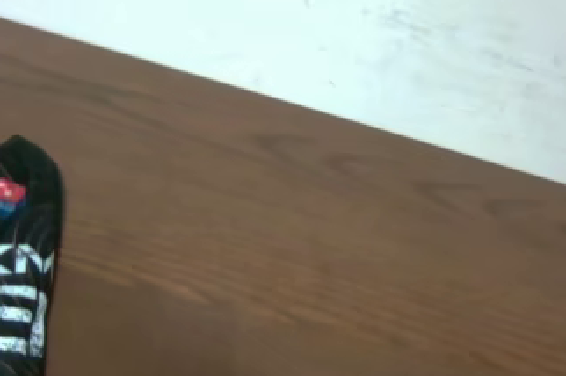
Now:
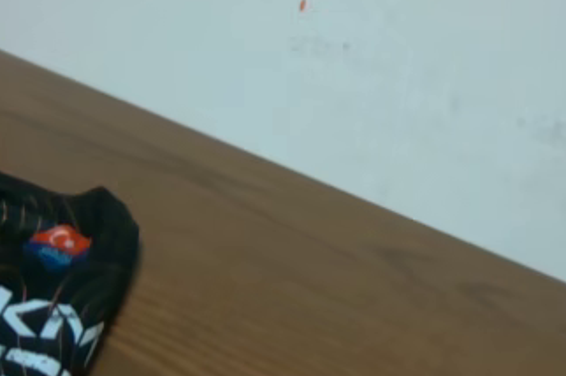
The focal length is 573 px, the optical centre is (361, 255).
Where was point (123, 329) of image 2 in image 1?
[67, 249]
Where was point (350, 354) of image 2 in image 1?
[239, 236]
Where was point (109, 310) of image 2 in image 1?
[55, 239]
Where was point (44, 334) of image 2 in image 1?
[17, 270]
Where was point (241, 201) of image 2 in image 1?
[133, 113]
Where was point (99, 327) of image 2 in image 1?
[52, 255]
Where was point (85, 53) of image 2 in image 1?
out of view
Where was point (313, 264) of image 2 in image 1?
[203, 164]
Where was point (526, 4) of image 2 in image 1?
out of view
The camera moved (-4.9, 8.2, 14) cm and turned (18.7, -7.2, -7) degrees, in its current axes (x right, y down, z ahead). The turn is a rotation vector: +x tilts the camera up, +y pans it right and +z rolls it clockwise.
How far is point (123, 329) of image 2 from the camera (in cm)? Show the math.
Match in image 1: (67, 249)
Lens distortion: small
Without the rotation = (67, 249) rotated by (-18.7, 7.2, 7) degrees = (135, 405)
Parallax in y = 405 - 329 = 76 px
Pixels from centre = 405 - 255 = 150 px
Depth = (focal length * move down - pixels from centre * move ahead) / parallax = (573 * 8.2 - 150 * 14) / 76 = (4698.6 - 2100) / 76 = 2598.6 / 76 = 34.2 cm
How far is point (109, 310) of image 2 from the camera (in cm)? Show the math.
Match in image 1: (55, 239)
Lens distortion: small
Without the rotation = (55, 239) rotated by (-18.7, 7.2, 7) degrees = (127, 393)
Parallax in y = 393 - 310 = 83 px
Pixels from centre = 393 - 255 = 138 px
Depth = (focal length * move down - pixels from centre * move ahead) / parallax = (573 * 8.2 - 138 * 14) / 83 = (4698.6 - 1932) / 83 = 2766.6 / 83 = 33.3 cm
